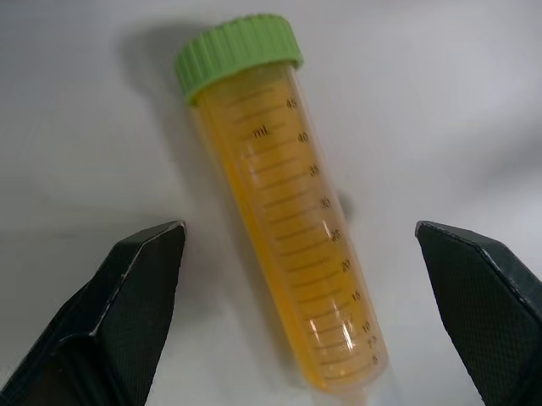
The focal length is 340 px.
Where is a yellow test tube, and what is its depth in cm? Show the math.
Pixel: (288, 254)
Edges: (223, 24), (360, 387)
Apparent size = √((360 − 223)² + (387 − 24)²) = 388 px
True size ≈ 12.0 cm
Depth = focal length × true size / apparent size = 340 × 12.0 / 388 = 10.5 cm
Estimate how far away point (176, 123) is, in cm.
11.3
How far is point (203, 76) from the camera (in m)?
0.095
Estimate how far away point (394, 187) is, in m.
0.137
